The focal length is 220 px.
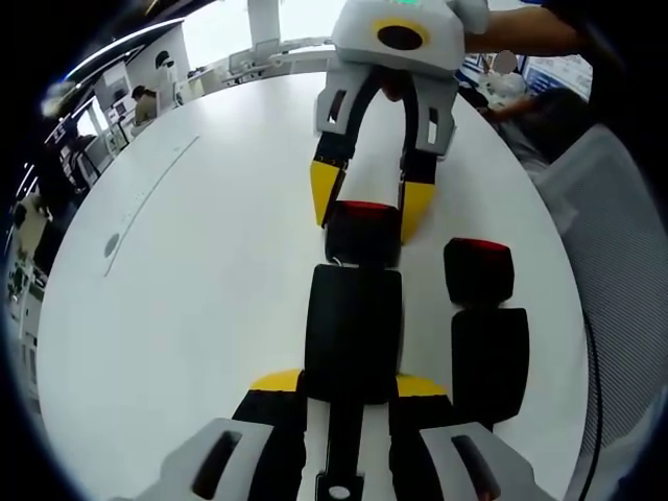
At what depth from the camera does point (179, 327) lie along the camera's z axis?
13.3 centimetres

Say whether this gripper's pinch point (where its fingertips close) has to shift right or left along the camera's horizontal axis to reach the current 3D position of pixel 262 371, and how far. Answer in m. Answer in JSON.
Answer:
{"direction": "left", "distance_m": 0.056}

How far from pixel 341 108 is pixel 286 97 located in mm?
336

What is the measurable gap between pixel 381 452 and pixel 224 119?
1.690 ft

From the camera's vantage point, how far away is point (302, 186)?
198mm

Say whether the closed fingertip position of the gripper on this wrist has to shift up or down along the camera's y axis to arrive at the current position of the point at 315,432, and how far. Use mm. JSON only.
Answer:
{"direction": "down", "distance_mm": 41}

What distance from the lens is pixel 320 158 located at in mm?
143

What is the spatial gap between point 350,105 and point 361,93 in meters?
0.014

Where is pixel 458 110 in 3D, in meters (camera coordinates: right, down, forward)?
(0.242, -0.334, 0.335)

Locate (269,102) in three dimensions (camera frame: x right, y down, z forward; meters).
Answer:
(-0.149, -0.326, 0.331)

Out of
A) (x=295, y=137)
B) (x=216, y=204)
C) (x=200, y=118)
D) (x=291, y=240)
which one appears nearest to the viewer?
(x=291, y=240)

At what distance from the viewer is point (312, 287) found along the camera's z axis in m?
0.119

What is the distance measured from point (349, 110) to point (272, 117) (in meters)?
0.240

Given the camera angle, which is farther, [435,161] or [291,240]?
[291,240]

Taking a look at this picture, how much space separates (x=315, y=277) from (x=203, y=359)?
0.104 meters

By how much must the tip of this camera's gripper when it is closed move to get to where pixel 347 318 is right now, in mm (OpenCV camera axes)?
(-2, -32, -4)

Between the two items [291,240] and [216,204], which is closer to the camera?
[291,240]

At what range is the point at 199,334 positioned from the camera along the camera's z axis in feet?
0.432

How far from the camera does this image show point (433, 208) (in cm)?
18.5

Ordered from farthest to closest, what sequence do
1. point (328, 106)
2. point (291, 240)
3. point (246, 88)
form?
point (246, 88) > point (291, 240) > point (328, 106)

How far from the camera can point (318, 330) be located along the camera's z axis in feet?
0.357

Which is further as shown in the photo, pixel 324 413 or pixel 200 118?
pixel 200 118

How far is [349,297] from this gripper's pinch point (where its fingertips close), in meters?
0.042

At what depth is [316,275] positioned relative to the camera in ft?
0.399

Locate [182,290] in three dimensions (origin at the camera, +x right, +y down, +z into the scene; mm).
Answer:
(-136, 20, 147)

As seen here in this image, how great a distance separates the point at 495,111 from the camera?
0.690m

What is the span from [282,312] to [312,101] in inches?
14.84
